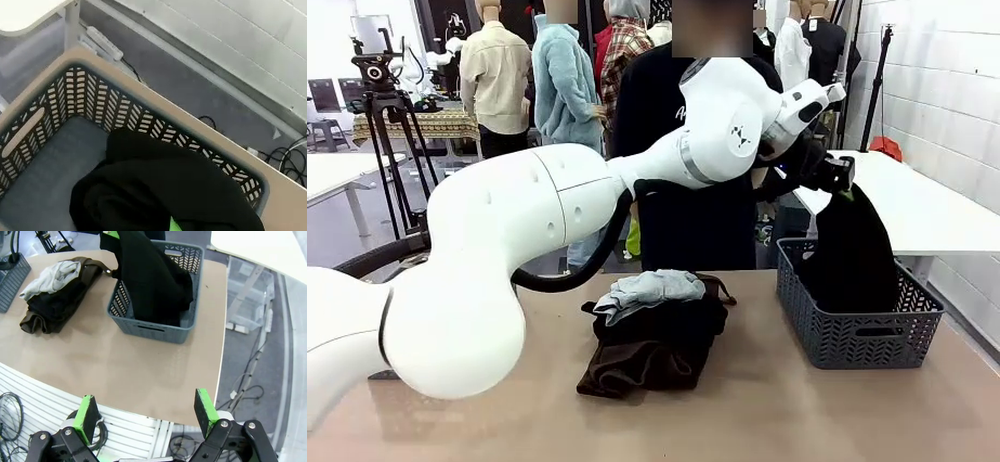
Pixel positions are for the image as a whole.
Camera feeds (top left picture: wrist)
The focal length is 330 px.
What depth does the camera see the point at (x=49, y=152) at?
Estimated at 0.46 metres.
Please tell me the depth of the basket at pixel (x=40, y=131) as seen from the camera.
I'd say 0.43 metres.
Less than 3 metres between the lens and the point at (x=298, y=170)?
yes
I'm wondering how far the basket at pixel (x=40, y=131) is from the point at (x=218, y=64).
My estimate is 1.45 metres.
How far from the camera would you say the point at (x=218, y=64) is?
It's roughly 1.76 metres from the lens.
